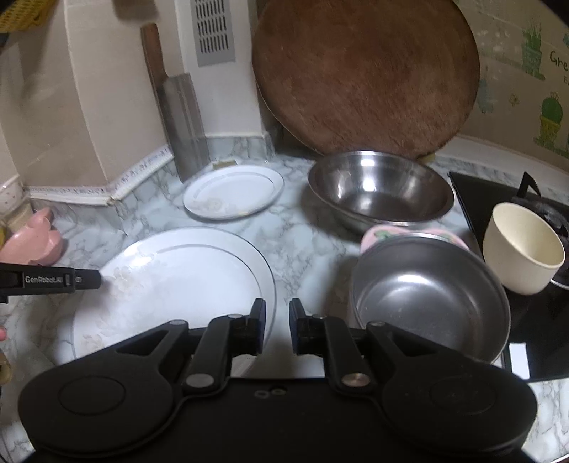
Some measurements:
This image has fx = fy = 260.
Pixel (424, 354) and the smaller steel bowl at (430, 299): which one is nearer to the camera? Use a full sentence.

Looking at pixel (424, 354) and the smaller steel bowl at (430, 299), the camera sits closer to pixel (424, 354).

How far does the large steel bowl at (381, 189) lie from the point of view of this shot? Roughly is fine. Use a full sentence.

The camera's distance to the large steel bowl at (381, 189) comes out to 36 centimeters.

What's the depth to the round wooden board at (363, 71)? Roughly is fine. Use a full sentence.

The distance from the camera to the round wooden board at (363, 71) is 33 centimeters.

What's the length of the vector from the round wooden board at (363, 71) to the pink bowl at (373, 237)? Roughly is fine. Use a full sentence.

The direct distance between the round wooden board at (363, 71) and the pink bowl at (373, 237) works out to 29 centimeters.

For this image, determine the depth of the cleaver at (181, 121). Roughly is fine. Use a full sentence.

Judging by eye, the cleaver at (181, 121) is 41 centimeters from the camera.

